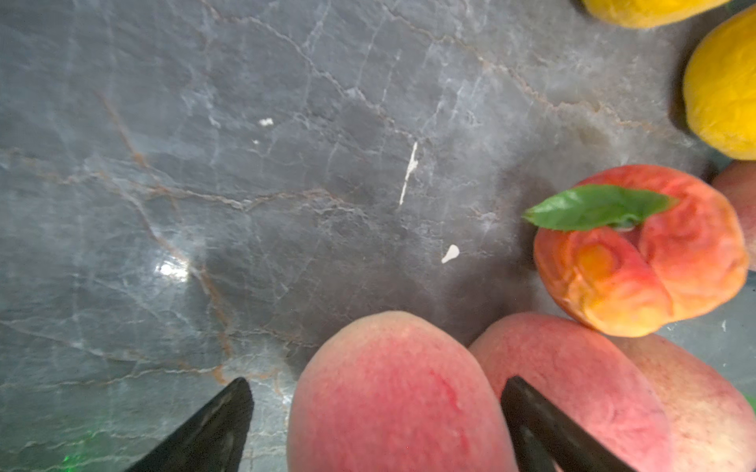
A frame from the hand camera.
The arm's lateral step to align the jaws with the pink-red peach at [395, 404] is 0.5cm right.
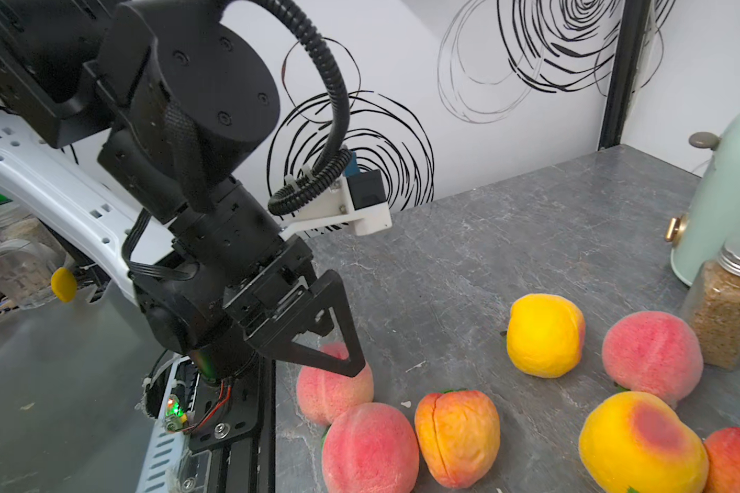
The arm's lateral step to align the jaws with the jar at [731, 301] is 27.1cm right.
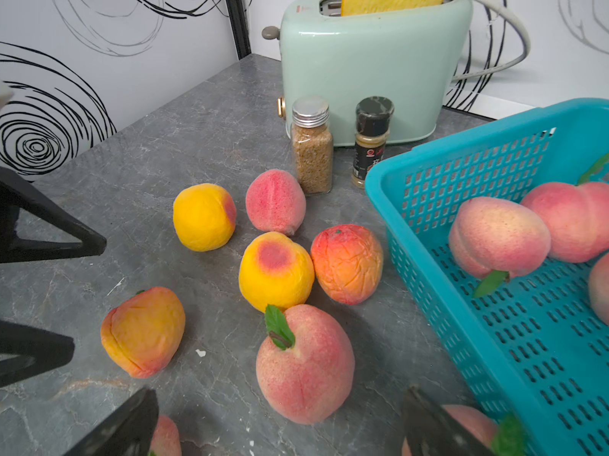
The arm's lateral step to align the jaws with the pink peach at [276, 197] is 0.7cm left.
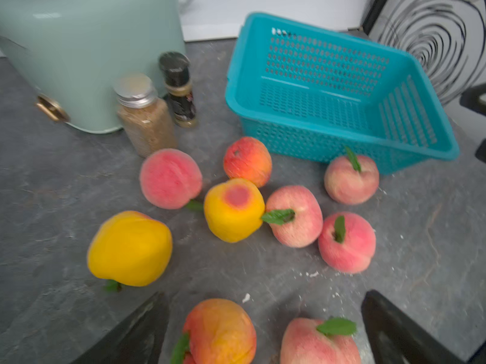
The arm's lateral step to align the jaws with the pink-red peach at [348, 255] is 10.2cm right.
